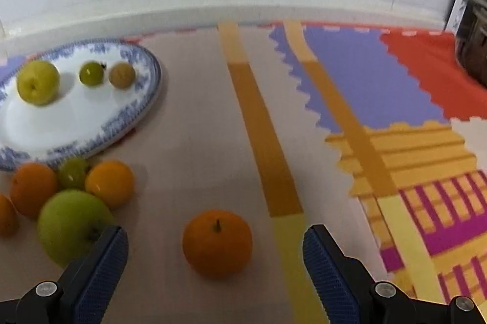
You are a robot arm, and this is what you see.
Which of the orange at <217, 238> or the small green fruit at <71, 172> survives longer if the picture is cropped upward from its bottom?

the small green fruit

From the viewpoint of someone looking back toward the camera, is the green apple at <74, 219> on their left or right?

right

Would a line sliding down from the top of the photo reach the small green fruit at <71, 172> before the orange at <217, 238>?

yes

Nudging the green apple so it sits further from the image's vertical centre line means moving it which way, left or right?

left

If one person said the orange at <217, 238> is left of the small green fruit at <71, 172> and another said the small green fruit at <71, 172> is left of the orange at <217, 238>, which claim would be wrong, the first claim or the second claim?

the first claim

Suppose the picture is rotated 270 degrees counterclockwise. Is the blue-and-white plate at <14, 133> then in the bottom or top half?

top

